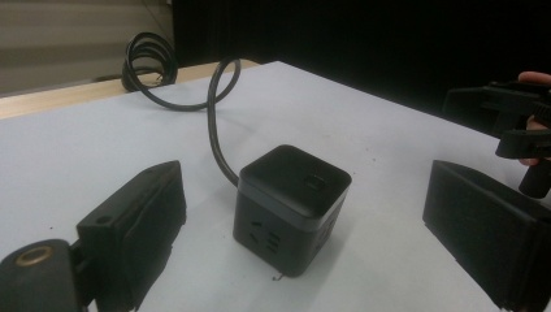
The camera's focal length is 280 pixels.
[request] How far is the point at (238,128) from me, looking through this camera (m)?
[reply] 0.342m
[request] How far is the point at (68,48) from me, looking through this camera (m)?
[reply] 1.269m
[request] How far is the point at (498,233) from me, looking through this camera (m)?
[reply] 0.069m
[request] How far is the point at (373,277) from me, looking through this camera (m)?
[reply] 0.197m
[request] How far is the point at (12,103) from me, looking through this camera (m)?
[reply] 0.343m
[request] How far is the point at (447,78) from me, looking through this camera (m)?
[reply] 0.542m
